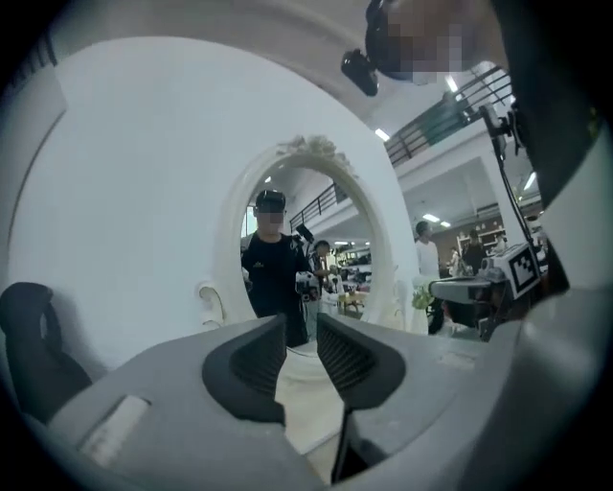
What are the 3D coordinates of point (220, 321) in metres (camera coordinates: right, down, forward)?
(-0.162, 0.148, 0.232)

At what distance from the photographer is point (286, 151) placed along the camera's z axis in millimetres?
362

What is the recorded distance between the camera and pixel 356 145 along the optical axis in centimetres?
61.5

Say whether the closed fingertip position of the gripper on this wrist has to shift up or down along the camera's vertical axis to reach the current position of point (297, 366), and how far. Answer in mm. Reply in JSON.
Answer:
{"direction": "down", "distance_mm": 234}

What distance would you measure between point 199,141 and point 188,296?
1.217ft

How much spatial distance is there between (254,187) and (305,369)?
44.5cm

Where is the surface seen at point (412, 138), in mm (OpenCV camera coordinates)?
(2201, -2194, 2208)

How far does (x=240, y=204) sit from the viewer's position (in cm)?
28.5

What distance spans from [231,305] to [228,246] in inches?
4.45

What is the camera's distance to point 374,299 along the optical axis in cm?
46.3

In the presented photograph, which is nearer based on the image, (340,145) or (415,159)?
(340,145)

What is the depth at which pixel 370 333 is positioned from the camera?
0.220ft

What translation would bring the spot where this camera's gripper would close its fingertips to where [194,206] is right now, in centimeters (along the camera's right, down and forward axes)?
(-24.1, -13.1, 14.3)

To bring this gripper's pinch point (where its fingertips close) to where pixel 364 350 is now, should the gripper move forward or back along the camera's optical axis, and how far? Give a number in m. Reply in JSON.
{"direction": "back", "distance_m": 0.055}

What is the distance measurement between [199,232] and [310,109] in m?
0.67

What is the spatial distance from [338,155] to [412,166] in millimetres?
2743

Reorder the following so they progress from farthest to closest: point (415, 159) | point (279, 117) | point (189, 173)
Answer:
point (415, 159)
point (279, 117)
point (189, 173)

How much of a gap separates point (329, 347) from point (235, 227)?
266 mm

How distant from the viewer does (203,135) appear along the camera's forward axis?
28.1 cm

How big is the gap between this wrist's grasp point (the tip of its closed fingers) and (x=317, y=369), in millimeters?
316

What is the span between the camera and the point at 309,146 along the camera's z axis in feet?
1.31

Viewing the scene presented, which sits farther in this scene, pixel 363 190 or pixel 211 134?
pixel 363 190

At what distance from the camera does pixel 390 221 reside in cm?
58.9

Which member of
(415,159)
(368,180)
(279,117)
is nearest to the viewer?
(279,117)

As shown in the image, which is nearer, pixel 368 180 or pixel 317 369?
pixel 317 369

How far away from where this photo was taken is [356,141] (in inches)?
24.89

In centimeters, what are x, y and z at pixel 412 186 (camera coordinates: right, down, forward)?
(199.6, -108.4, 226.9)
